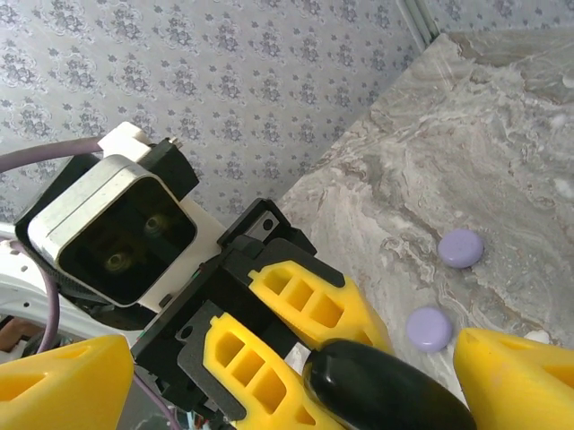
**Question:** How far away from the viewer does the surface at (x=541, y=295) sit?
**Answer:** 34.4 cm

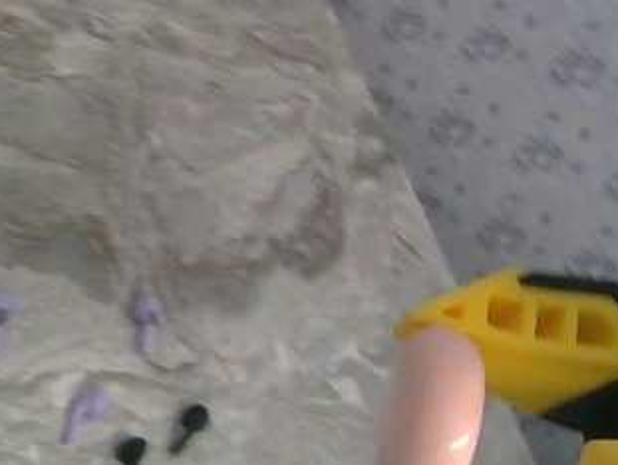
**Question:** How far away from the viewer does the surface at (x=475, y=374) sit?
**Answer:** 19.4 cm

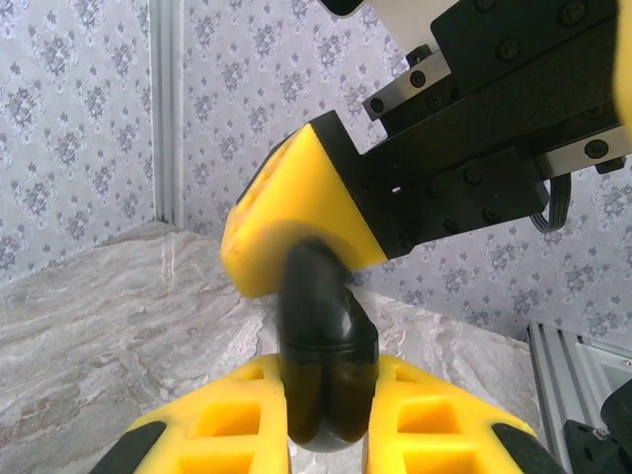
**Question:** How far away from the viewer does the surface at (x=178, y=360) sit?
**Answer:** 45.7 cm

